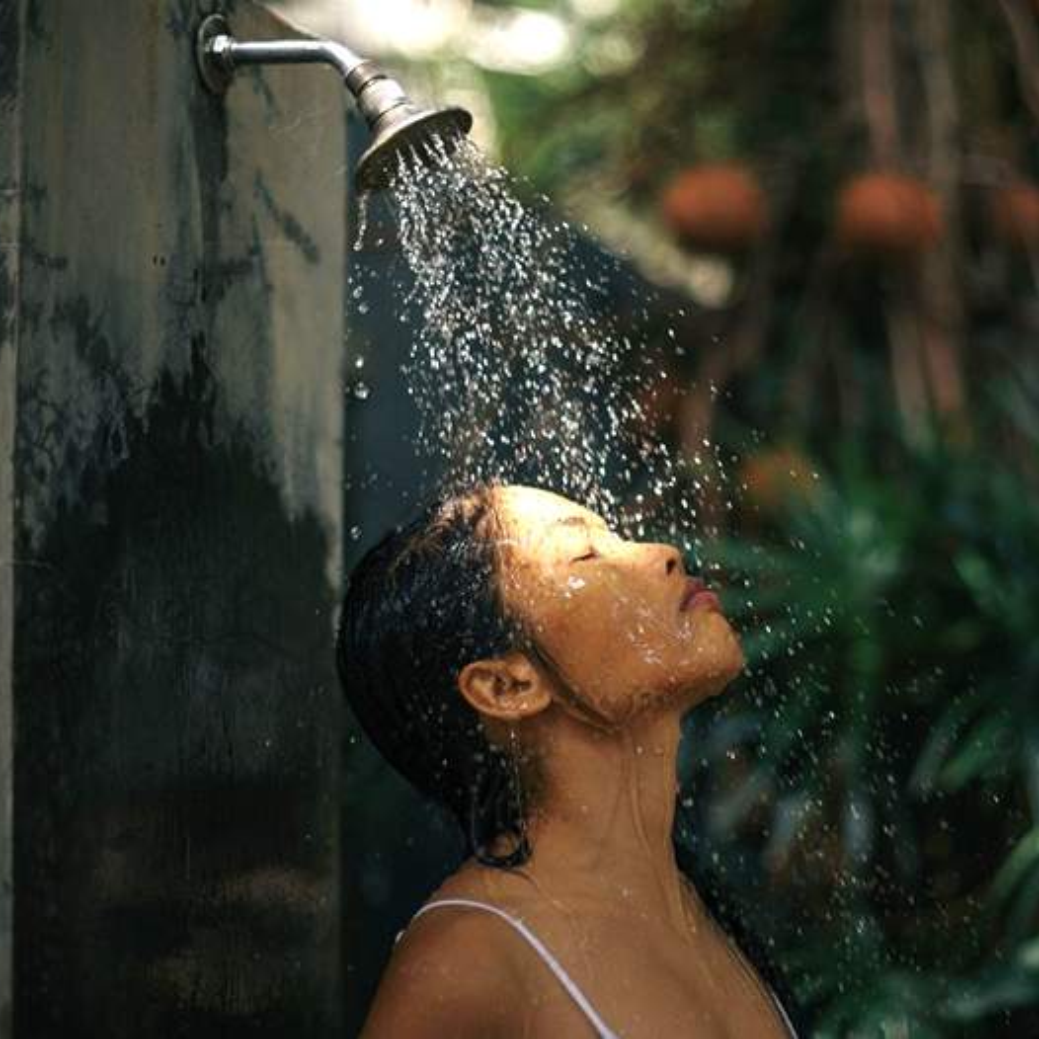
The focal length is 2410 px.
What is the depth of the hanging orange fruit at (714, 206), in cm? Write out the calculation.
Opposite edges: (660, 207), (768, 207)
True size ~ 18.4 cm
Size in pixels = 768 - 660 = 108 px
Distance = focal length * true size / size in pixels = 2410 * 18.4 / 108 = 410.6 cm
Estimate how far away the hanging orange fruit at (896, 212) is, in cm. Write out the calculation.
Opposite edges: (834, 213), (943, 213)
True size ~ 17.5 cm
Size in pixels = 943 - 834 = 109 px
Distance = focal length * true size / size in pixels = 2410 * 17.5 / 109 = 386.9 cm
